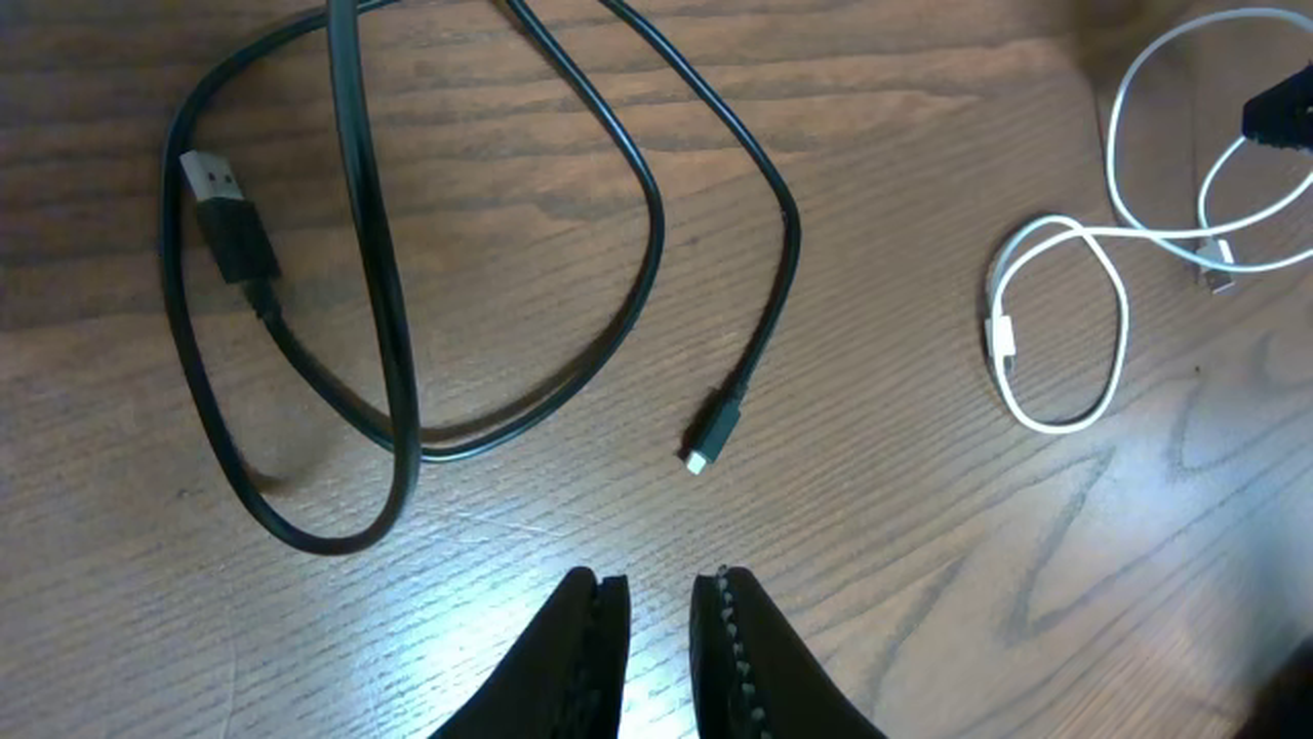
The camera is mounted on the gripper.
If the robot grabbed the USB plug at (222,206) when it meant to grab the small plug at (698,446), did it err to the left or right?
A. left
B. right
A
If the image were rotated 180 degrees in its own plane, which side of the small plug at (698,446) would the USB plug at (222,206) be on, left or right?
A. left
B. right
B
Taking the top-left corner as the origin, which would have the minimum y pixel coordinate, the USB plug at (222,206) or the small plug at (698,446)?
A. the USB plug
B. the small plug
A
